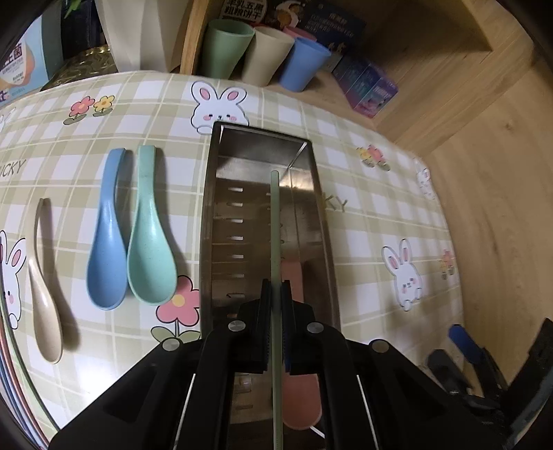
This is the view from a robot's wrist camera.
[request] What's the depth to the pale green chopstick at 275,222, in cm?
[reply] 14.4
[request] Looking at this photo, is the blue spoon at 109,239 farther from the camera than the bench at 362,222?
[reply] No.
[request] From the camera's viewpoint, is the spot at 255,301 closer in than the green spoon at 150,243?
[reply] Yes.
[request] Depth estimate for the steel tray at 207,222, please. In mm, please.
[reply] 131
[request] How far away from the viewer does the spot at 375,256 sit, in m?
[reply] 0.231
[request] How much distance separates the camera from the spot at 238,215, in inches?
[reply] 7.3
